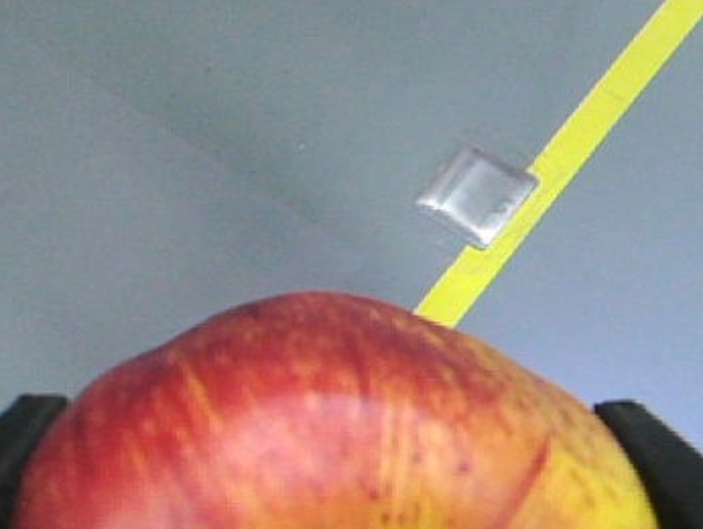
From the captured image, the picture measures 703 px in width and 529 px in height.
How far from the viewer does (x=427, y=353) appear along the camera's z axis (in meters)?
0.104

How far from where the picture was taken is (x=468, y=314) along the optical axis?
1206 mm

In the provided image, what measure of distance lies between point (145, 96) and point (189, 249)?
310 millimetres

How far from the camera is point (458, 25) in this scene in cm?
141.5

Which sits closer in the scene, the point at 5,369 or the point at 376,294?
the point at 376,294

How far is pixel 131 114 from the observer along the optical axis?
1.543 metres

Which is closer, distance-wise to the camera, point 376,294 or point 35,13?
point 376,294

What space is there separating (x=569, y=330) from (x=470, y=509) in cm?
108.7

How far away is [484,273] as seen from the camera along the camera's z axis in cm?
121.9

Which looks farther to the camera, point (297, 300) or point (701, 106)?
point (701, 106)

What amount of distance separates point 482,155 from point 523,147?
53 mm

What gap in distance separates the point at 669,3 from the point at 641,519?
4.372ft

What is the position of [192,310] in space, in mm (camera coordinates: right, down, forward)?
(-213, 61, 1338)

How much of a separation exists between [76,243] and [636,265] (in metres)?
0.786

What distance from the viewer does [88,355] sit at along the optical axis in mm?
1355

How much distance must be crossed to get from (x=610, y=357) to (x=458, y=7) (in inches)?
22.74

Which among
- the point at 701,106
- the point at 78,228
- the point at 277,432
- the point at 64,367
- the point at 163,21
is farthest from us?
the point at 163,21

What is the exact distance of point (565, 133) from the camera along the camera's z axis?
1275 millimetres

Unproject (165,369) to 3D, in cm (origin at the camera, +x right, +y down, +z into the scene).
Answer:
(-1.9, 1.1, 10.2)

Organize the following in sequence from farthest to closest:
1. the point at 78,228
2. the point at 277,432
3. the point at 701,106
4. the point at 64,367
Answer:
the point at 78,228 → the point at 64,367 → the point at 701,106 → the point at 277,432

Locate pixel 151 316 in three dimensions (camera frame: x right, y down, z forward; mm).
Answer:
(-269, 70, 1352)

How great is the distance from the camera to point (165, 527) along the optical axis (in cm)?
9.1

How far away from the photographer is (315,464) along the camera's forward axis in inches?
3.65
